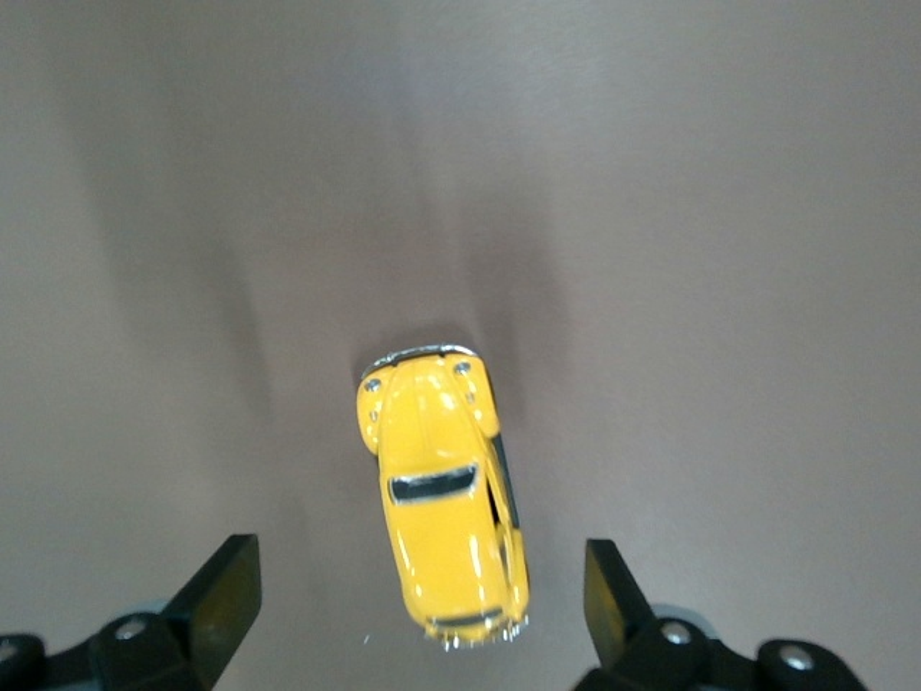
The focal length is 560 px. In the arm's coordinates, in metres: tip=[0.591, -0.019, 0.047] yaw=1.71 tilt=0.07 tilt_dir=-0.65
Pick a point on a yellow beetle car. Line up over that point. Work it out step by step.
Yellow beetle car: at (442, 498)
Spot straight below the gripper: (430, 532)
Gap right in the picture ≈ 0.004 m
Gap up in the picture ≈ 0.012 m
Picture right, in the arm's axes = (cos(yaw), sin(yaw)) = (cos(1.71), sin(1.71)) = (-0.139, 0.990)
Picture up, in the arm's axes = (-sin(yaw), cos(yaw)) = (-0.990, -0.139)
Move = gap right · picture right + gap up · picture up = 0.004 · (-0.139, 0.990) + 0.012 · (-0.990, -0.139) = (-0.012, 0.002) m
Goal = tip + move = (0.591, -0.019) + (-0.012, 0.002) = (0.579, -0.017) m
Length of the move = √((-0.012)² + 0.002²) = 0.012 m
Lined up to begin with (within 0.02 m)? 0.012 < 0.02, so yes
